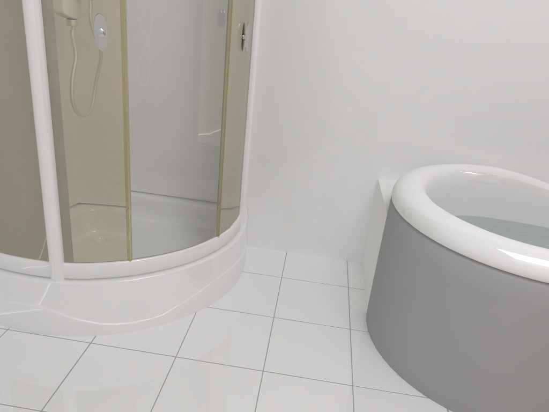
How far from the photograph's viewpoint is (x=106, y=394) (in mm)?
1594

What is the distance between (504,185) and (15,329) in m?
2.17

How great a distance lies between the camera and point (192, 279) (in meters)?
1.97

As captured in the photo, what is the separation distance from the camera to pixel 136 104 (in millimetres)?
2387

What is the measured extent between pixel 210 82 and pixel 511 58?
54.3 inches

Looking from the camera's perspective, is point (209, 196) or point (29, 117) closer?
point (29, 117)

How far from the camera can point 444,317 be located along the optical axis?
1.60 m

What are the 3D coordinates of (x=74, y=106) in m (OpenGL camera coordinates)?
(-0.64, 0.32, -1.53)

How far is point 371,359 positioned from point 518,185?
106cm

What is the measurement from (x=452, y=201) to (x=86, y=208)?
156 centimetres

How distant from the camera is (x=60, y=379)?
1.63m

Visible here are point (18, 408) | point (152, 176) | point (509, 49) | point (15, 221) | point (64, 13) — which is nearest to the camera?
point (64, 13)

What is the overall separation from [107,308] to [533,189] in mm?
1908

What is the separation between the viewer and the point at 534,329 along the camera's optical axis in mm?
1456

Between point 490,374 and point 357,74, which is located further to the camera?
point 357,74

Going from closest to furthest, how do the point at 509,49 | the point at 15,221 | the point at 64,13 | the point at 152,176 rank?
1. the point at 64,13
2. the point at 15,221
3. the point at 509,49
4. the point at 152,176

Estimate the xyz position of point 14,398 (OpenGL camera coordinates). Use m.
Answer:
(-0.84, -0.62, -1.54)

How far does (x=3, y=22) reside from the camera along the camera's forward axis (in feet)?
4.67

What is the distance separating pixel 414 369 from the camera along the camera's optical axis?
1.74m

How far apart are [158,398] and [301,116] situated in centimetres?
141

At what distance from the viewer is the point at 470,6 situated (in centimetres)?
206

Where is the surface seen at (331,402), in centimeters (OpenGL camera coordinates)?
(20, -69, -166)

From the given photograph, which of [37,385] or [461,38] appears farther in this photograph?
[461,38]
